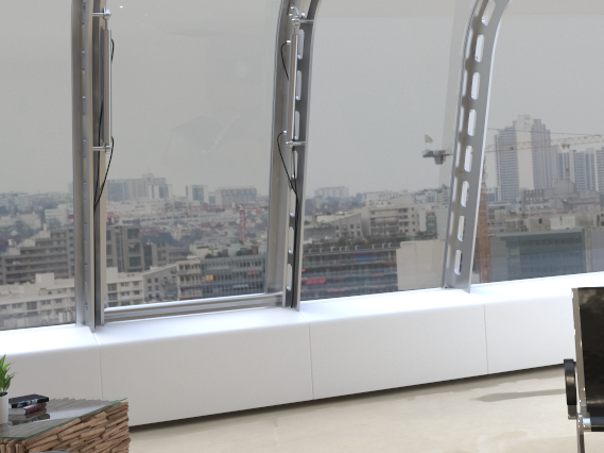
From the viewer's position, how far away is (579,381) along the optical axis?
4701 millimetres

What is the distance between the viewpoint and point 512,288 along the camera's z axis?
7.94m

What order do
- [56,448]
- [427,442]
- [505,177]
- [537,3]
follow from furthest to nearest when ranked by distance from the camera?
[505,177]
[537,3]
[427,442]
[56,448]

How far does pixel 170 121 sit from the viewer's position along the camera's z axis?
6743mm

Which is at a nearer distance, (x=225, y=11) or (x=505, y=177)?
(x=225, y=11)

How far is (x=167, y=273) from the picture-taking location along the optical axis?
7.05 metres

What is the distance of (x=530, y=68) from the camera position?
7.78 m

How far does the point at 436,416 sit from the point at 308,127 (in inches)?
87.8

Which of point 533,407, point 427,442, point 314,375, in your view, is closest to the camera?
point 427,442

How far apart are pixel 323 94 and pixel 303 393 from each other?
225 cm

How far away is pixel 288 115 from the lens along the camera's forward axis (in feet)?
22.2

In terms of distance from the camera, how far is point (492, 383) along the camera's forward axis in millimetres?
7473

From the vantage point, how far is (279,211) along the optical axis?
7.16m

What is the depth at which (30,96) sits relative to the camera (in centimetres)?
633

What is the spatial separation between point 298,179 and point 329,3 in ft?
4.27

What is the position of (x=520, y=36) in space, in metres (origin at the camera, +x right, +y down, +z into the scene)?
(1.79, -1.55, 7.64)

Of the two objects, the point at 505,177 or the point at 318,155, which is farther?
the point at 505,177

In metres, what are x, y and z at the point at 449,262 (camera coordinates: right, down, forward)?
(1.26, 0.30, 7.97)

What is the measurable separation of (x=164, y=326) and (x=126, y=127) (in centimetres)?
144

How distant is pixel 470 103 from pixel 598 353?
10.7 feet

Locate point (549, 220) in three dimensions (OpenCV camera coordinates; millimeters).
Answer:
(2195, -52, 8284)

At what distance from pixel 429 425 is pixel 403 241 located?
2000mm

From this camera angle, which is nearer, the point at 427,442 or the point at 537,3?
the point at 427,442
